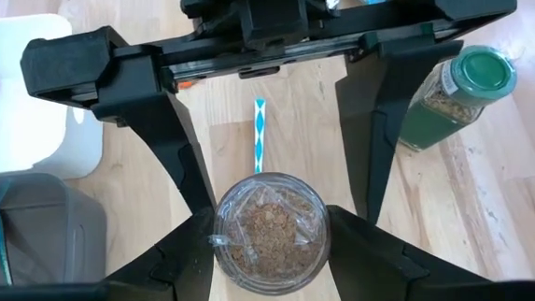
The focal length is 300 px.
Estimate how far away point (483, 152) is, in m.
0.308
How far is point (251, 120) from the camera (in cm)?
32.8
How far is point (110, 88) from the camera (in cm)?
11.0
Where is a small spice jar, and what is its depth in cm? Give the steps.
Pixel: (270, 239)
Endpoints: (270, 173), (270, 294)
Apparent size = 294 - 173 = 121 px
True size ~ 3.9 cm
Depth = focal length * true size / apparent size = 300 * 3.9 / 121 = 9.7 cm
